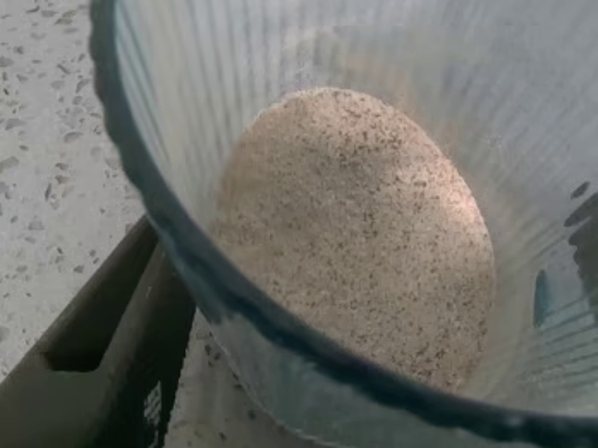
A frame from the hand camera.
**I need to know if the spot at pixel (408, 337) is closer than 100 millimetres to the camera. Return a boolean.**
false

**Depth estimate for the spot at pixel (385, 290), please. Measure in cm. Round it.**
about 15 centimetres

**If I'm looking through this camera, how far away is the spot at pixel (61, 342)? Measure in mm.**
about 82 millimetres

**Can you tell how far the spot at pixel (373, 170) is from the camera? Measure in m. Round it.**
about 0.17 metres

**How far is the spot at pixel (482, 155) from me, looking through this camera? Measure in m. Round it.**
about 0.16 metres

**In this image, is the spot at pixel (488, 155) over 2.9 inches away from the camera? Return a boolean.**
true

